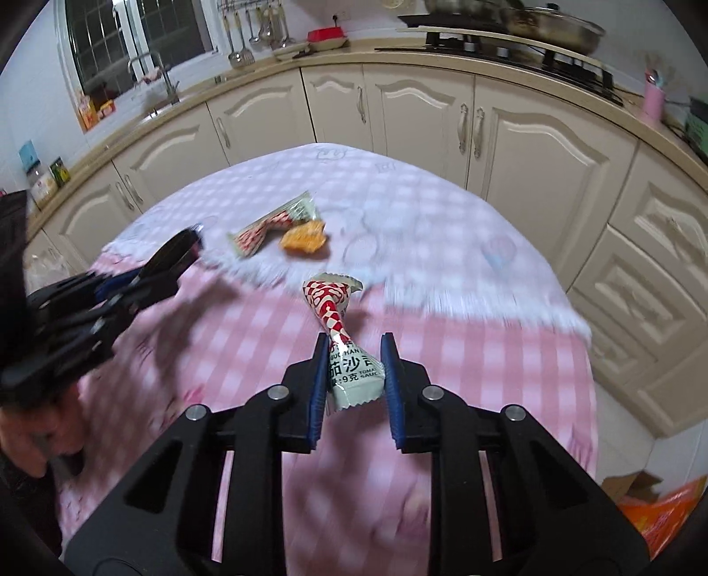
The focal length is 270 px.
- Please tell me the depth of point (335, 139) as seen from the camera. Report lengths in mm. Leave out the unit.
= 1082
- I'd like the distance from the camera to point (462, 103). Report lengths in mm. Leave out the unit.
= 554
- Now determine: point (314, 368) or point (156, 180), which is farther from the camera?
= point (156, 180)
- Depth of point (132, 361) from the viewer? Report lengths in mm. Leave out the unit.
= 157
